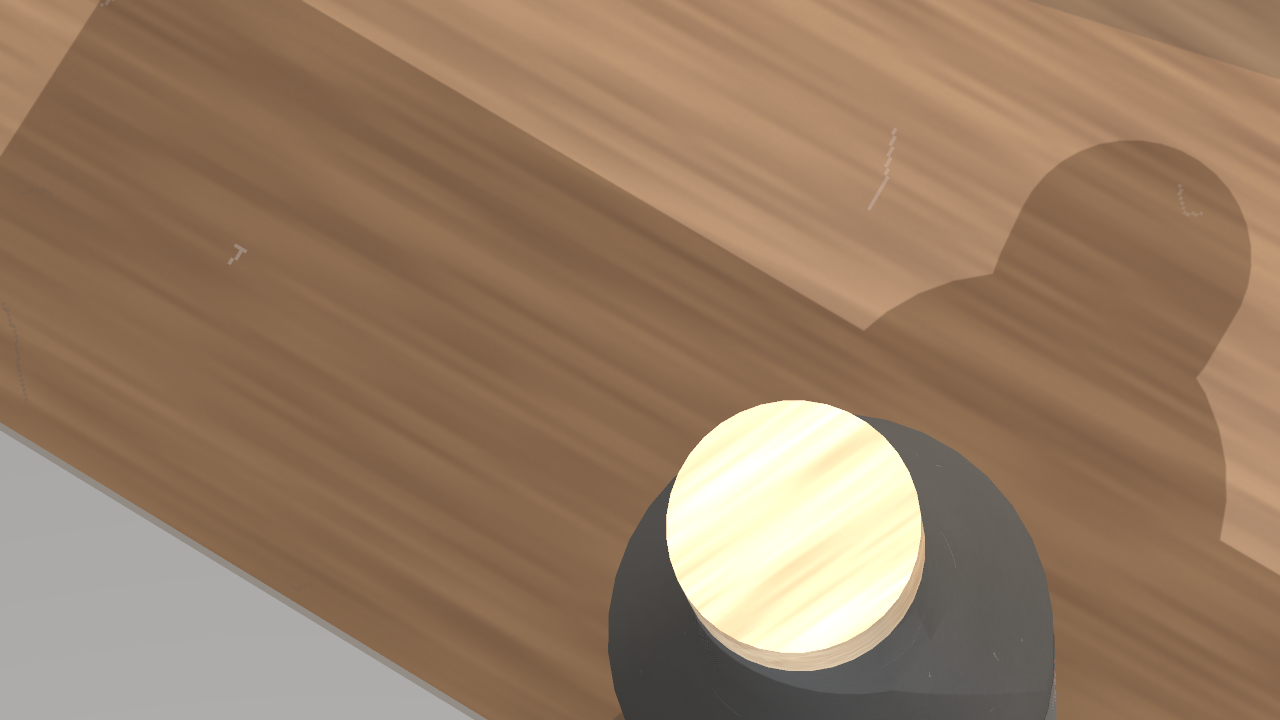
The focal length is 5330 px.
- i need the depth for the bottle @ (830, 582)
Report lengths in meters. Return JSON.
- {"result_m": 0.624}
- The point at (1017, 685) is how far from the camera in meters? Return JSON.
- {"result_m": 0.704}
- Is the point at (991, 657) or the point at (683, 221) the nearer one? Return JSON.
- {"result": "point at (991, 657)"}
